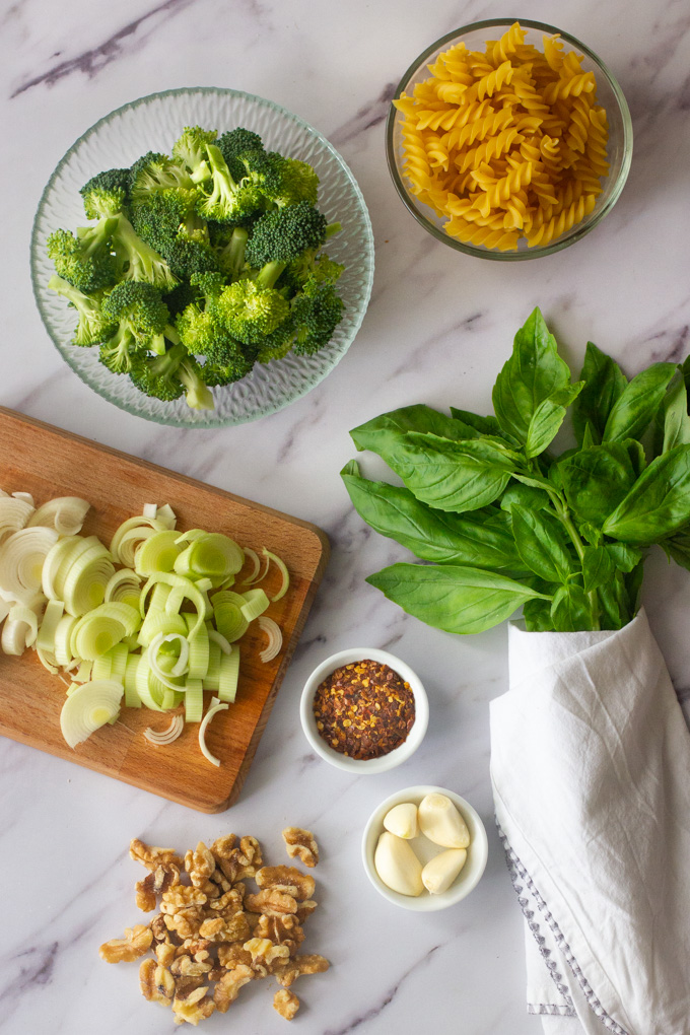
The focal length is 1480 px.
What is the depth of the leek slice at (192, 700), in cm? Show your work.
Edges: (193, 678), (193, 722)
Actual size ≈ 2.4 cm
Apparent size = 722 − 678 = 44 px
Distance = focal length × actual size ÷ apparent size = 1480 × 2.4 ÷ 44 = 80.7 cm
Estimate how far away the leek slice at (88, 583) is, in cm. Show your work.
Edges: (101, 543), (72, 615)
Actual size ≈ 4.2 cm
Apparent size = √((101 − 72)² + (615 − 543)²) = 78 px
Distance = focal length × actual size ÷ apparent size = 1480 × 4.2 ÷ 78 = 79.7 cm
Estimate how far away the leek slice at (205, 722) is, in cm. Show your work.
Edges: (216, 697), (207, 760)
Actual size ≈ 3.4 cm
Apparent size = √((216 − 207)² + (760 − 697)²) = 64 px
Distance = focal length × actual size ÷ apparent size = 1480 × 3.4 ÷ 64 = 78.6 cm
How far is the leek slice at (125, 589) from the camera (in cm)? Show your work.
Edges: (128, 568), (120, 602)
Actual size ≈ 1.9 cm
Apparent size = √((128 − 120)² + (602 − 568)²) = 35 px
Distance = focal length × actual size ÷ apparent size = 1480 × 1.9 ÷ 35 = 80.3 cm
